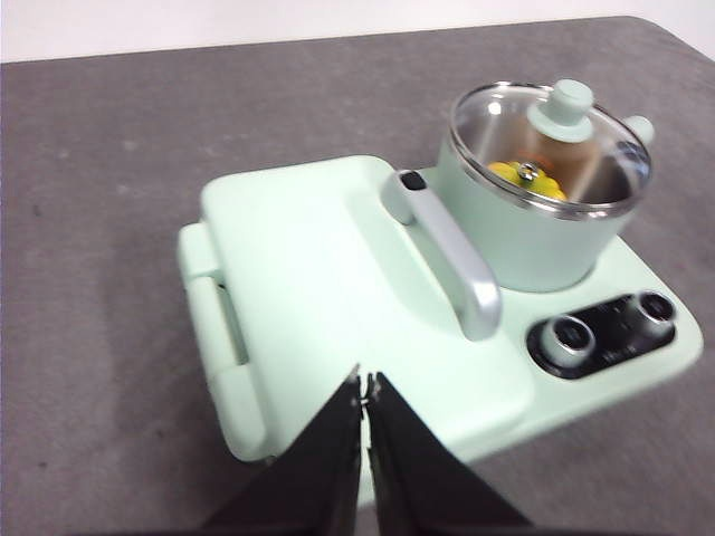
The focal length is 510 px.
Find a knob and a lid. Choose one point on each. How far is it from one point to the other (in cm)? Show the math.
Knob: at (566, 337), depth ≈ 36.2 cm
Lid: at (540, 144), depth ≈ 39.1 cm
Offset in the image plane ≈ 14.5 cm
Depth offset = 39.1 - 36.2 = 2.9 cm
Distance = sqrt(offset in the image plane^2 + depth offset^2) = sqrt(14.5^2 + 2.9^2) = 14.8 cm
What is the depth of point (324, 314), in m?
0.328
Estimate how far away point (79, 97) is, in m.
0.586
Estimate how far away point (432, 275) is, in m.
0.355
